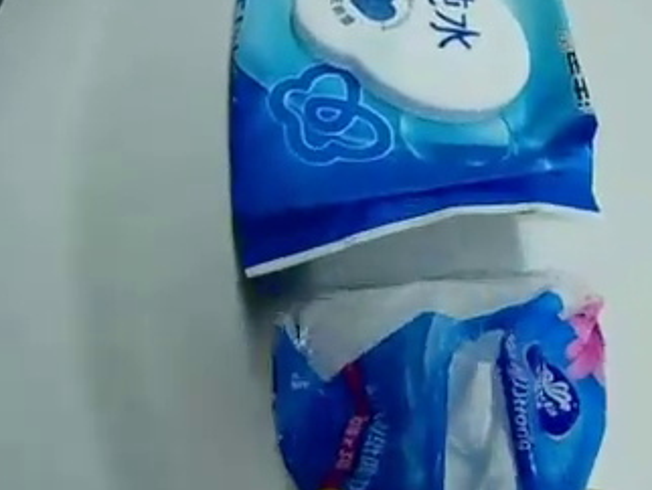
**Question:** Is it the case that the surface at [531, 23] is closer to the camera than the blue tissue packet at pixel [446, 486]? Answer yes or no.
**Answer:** no

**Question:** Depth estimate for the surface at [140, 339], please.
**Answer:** 15.1 centimetres

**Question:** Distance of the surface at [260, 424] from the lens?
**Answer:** 14.0 centimetres

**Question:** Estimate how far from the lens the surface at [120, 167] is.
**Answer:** 16.4 centimetres

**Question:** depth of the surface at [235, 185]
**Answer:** 10.9 centimetres

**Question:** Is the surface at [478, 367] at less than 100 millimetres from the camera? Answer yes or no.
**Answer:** yes

